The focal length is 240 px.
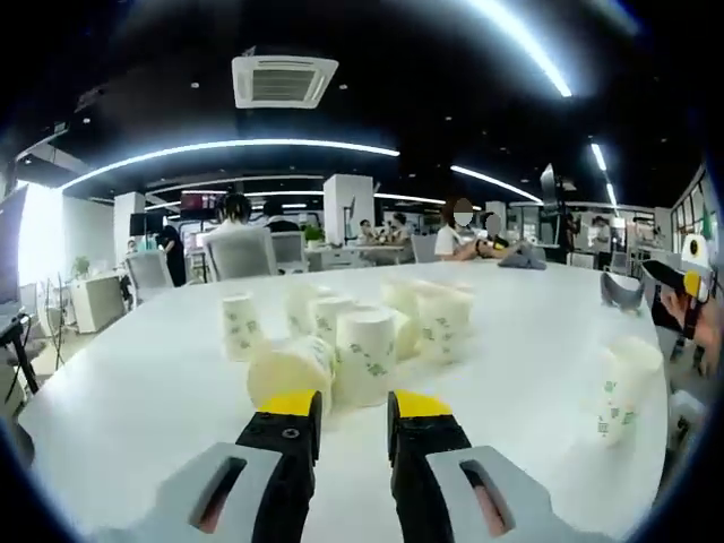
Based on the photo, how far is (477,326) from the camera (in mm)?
381

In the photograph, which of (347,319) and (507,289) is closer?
(347,319)

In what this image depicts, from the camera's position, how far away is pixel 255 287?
749mm

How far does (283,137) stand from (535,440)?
408.1cm

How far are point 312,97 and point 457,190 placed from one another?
3.63m

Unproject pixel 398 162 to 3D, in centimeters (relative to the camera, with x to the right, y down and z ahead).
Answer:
(78.9, -246.5, 439.7)

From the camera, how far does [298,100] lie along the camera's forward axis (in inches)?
77.53

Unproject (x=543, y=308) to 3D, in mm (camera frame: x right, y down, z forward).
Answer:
(432, 58, 441)

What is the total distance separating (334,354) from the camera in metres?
0.23

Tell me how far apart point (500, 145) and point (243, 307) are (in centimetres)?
435.4

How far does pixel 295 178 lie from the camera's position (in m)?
4.94

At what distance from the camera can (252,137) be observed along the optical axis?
2977 millimetres

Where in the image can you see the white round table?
(147, 385)

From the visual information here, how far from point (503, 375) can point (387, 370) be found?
14.8cm

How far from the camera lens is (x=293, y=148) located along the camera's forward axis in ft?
11.90

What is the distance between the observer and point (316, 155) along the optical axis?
4.01 m

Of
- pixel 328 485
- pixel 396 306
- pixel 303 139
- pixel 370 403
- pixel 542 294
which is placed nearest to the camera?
pixel 328 485

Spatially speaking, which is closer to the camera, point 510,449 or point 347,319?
point 510,449
